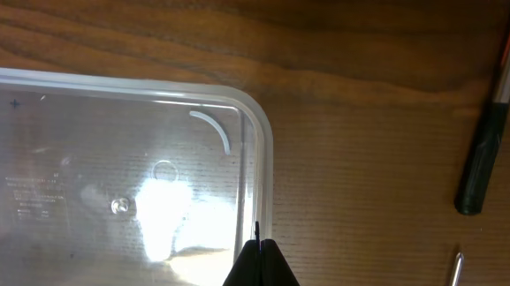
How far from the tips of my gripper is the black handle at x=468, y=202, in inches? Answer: 7.5 in
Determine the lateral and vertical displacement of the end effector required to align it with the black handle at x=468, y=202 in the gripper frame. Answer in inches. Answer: 6.0 in right, then 1.8 in down
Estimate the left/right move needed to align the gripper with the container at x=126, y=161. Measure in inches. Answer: 3.7 in left
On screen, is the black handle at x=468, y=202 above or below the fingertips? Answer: above
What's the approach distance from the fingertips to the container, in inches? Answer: 4.4 in
